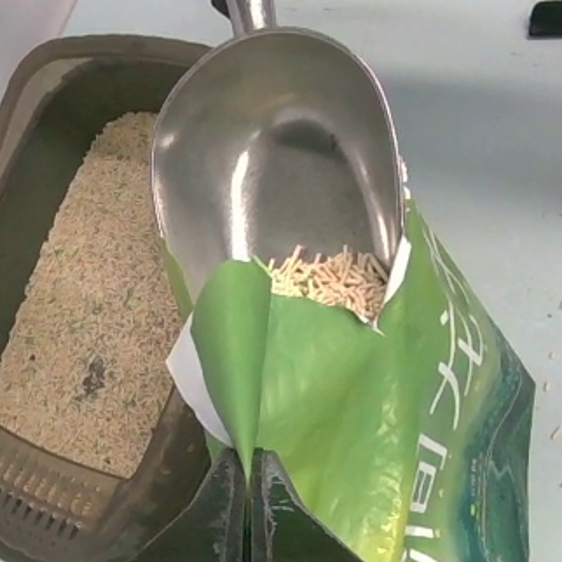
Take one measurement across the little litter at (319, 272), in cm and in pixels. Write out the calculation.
Actual span ≈ 3.1 cm
Edges: (284, 262), (382, 292)
Span in pixels = √((382 - 284)² + (292 - 262)²) = 102 px
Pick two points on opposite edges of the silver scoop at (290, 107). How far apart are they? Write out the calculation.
Actual span ≈ 7.1 cm
Edges: (156, 129), (383, 92)
Span in pixels = √((383 - 156)² + (129 - 92)²) = 230 px
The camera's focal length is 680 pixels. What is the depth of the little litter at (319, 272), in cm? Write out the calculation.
Distance = focal length · actual span / span in pixels = 680 · 3.1 / 102 = 20.7 cm
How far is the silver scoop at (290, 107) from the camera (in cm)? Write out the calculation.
Distance = focal length · actual span / span in pixels = 680 · 7.1 / 230 = 21.0 cm
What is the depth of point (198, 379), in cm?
15.9
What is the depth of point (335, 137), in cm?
20.7
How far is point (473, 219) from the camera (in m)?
0.43
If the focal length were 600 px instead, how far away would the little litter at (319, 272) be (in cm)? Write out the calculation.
Distance = focal length · actual span / span in pixels = 600 · 3.1 / 102 = 18.2 cm
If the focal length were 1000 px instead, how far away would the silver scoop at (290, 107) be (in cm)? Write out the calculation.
Distance = focal length · actual span / span in pixels = 1000 · 7.1 / 230 = 30.9 cm
